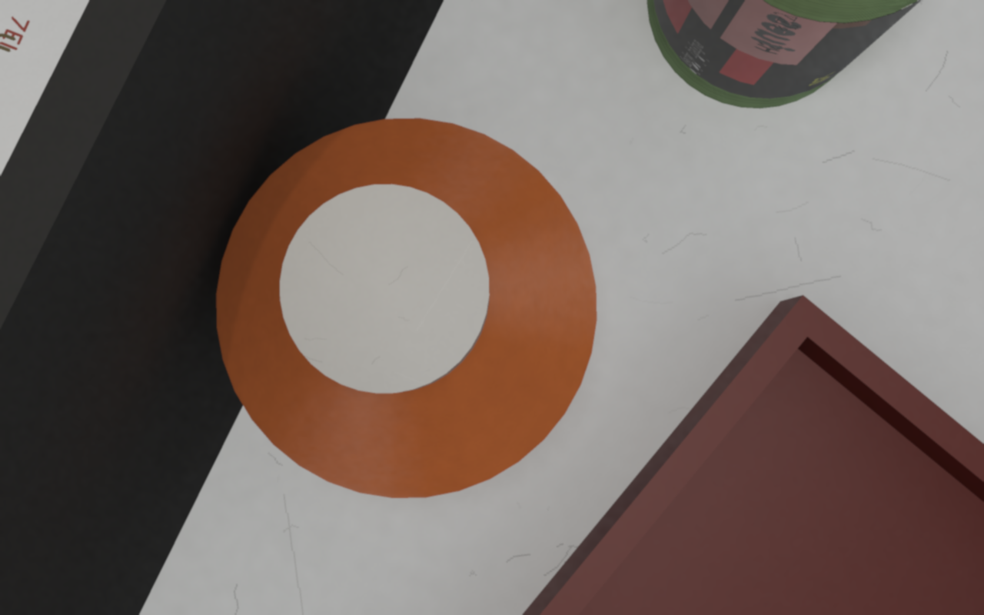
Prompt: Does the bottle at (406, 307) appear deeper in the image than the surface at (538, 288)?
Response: no

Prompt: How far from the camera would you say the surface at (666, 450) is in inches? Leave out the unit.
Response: 15.2

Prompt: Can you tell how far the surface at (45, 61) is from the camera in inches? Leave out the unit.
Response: 12.2

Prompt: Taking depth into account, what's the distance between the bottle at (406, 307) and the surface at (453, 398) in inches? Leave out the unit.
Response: 1.3

